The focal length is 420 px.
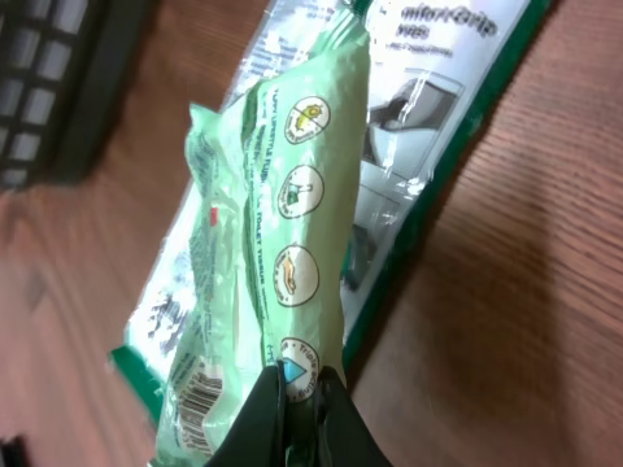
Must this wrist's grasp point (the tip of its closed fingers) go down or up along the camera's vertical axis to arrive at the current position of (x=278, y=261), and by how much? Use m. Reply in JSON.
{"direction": "up", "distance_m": 0.028}

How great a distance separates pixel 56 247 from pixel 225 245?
32.9cm

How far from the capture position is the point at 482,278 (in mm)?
149

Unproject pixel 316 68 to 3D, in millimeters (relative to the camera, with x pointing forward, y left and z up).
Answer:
(108, -1, 42)

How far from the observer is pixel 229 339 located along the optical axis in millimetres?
121

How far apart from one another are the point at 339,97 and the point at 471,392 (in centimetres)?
10.8

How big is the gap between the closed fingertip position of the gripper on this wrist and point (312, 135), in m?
0.058

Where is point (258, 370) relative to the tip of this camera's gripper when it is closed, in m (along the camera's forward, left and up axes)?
(0.012, 0.011, 0.000)

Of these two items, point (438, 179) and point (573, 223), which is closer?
point (573, 223)

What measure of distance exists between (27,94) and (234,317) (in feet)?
0.946

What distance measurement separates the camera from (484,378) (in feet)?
0.470

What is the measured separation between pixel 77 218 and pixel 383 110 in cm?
30.5

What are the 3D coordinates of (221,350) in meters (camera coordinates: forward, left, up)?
(0.123, 0.027, -0.035)

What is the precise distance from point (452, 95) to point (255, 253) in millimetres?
100

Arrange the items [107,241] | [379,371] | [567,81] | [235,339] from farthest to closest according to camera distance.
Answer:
[107,241] → [379,371] → [567,81] → [235,339]

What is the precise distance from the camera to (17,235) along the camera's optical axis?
0.448 metres

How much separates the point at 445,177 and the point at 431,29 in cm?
5.7

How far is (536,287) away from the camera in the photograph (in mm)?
138

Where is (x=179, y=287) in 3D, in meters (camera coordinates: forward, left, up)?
(0.228, 0.072, -0.029)

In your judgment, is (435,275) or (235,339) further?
(435,275)

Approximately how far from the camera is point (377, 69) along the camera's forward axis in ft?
0.566

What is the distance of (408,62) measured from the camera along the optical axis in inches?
6.44

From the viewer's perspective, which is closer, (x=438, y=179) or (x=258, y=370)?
(x=258, y=370)

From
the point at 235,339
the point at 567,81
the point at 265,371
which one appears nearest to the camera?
the point at 265,371

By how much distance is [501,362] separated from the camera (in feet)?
0.462

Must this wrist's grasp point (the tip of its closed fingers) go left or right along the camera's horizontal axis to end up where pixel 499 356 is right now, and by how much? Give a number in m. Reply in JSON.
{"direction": "right", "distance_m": 0.065}

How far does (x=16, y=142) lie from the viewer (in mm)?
311
